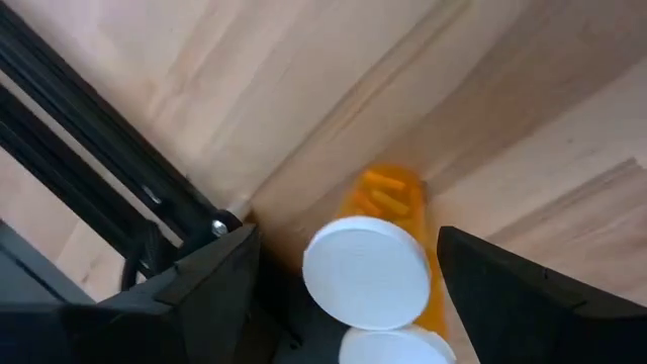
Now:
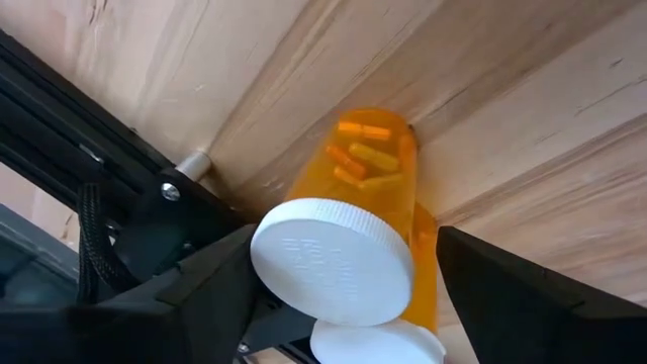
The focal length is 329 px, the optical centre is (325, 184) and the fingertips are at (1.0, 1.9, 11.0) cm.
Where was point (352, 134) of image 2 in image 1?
[374, 183]
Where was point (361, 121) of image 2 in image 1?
[382, 174]
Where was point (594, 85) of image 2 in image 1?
[560, 155]
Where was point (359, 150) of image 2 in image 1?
[379, 195]
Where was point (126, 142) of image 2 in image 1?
[182, 187]
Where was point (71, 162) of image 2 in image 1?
[128, 203]
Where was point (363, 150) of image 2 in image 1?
[382, 196]
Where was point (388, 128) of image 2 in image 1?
[403, 181]
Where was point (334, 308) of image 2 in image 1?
[363, 314]
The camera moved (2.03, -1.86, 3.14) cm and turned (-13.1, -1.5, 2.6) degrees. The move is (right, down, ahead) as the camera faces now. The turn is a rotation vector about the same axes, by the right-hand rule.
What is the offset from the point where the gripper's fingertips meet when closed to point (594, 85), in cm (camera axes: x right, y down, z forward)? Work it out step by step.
In image 1: (560, 155)
Lens distortion: small
With the camera's turn undone = (560, 155) rotated by (13.1, 1.5, -2.6) degrees = (583, 63)
Shift in y = 63 - 85 = -22 px
Pixels from centre = 63 - 184 = -121 px
Depth = (focal length * move down - pixels from centre * move ahead) / shift = (329 * (-1.86) - (-121) * 3.14) / (-22) = (-611.94 - (-379.94)) / (-22) = -232 / (-22) = 10.5 cm
Right of the camera = (x - centre x) * depth / focal length = (594 - 325) * 10.5 / 329 = 8.6 cm
Down from the camera = (y - centre y) * depth / focal length = (85 - 184) * 10.5 / 329 = -3.2 cm
From the fingertips = (right, down, depth) - fingertips = (8.6, -3.2, 10.5) - (1.0, 1.9, 11.0) = (7.6, -5.1, -0.5) cm
If I closed now, would that point be between the fingertips? no
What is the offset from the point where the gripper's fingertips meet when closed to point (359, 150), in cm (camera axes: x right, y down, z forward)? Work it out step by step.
In image 1: (379, 195)
Lens distortion: small
With the camera's turn undone = (379, 195) rotated by (13.1, 1.5, -2.6) degrees = (388, 116)
Shift in y = 116 - 150 = -34 px
Pixels from centre = 116 - 184 = -68 px
Depth = (focal length * move down - pixels from centre * move ahead) / shift = (329 * (-1.86) - (-68) * 3.14) / (-34) = (-611.94 - (-213.52)) / (-34) = -398.42 / (-34) = 11.7 cm
Right of the camera = (x - centre x) * depth / focal length = (359 - 325) * 11.7 / 329 = 1.2 cm
Down from the camera = (y - centre y) * depth / focal length = (150 - 184) * 11.7 / 329 = -1.2 cm
From the fingertips = (right, down, depth) - fingertips = (1.2, -1.2, 11.7) - (1.0, 1.9, 11.0) = (0.2, -3.1, 0.7) cm
If I closed now, would that point be between the fingertips? no
